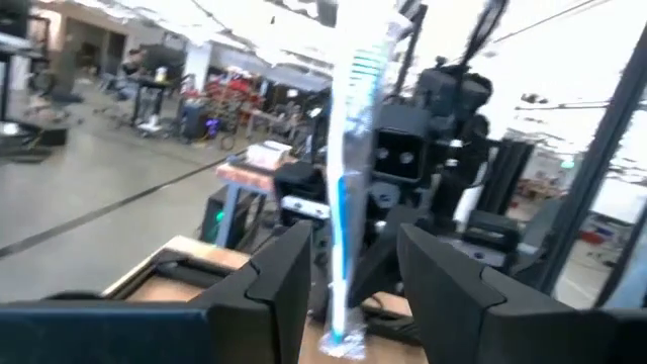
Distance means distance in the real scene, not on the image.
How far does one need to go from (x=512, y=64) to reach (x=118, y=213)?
502.3cm

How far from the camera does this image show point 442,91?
0.893 feet

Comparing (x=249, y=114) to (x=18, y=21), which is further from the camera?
(x=249, y=114)

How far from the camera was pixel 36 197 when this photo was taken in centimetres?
253.5

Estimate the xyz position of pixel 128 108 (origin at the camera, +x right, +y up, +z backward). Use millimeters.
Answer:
(-3185, 1232, -5262)

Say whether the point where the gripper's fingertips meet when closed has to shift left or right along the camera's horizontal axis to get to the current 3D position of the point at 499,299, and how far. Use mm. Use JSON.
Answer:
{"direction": "right", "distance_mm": 22}

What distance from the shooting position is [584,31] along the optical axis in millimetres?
3718

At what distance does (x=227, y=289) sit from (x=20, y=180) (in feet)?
12.110

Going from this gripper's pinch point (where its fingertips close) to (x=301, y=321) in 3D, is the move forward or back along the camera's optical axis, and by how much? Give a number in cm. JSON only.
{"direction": "back", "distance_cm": 2.4}

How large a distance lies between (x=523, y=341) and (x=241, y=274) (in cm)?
5.2

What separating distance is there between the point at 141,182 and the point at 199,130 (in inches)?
85.90

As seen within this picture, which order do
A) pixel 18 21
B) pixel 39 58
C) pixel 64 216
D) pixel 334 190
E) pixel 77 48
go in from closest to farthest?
pixel 334 190 < pixel 64 216 < pixel 18 21 < pixel 39 58 < pixel 77 48

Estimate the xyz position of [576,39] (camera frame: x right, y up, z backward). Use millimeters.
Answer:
(2967, 1709, -3821)

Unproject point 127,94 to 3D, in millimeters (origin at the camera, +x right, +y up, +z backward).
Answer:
(-3159, 1442, -5190)

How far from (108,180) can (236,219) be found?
7.207ft

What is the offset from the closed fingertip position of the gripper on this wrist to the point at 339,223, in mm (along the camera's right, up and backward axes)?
(-3, -1, -59)

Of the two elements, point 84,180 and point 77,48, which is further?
point 77,48

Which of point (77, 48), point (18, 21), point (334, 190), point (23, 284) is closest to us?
point (334, 190)

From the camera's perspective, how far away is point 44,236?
6.885 feet

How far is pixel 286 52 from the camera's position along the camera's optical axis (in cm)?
519.1

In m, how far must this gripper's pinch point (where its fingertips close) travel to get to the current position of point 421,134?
0.146

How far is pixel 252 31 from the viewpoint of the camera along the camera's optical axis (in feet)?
16.690

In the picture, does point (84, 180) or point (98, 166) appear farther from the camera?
point (98, 166)

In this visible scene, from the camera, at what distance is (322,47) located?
5194 mm

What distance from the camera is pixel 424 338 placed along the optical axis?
8.5cm

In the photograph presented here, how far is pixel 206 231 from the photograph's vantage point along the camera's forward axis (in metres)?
2.135

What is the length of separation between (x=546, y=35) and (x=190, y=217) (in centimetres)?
465.9
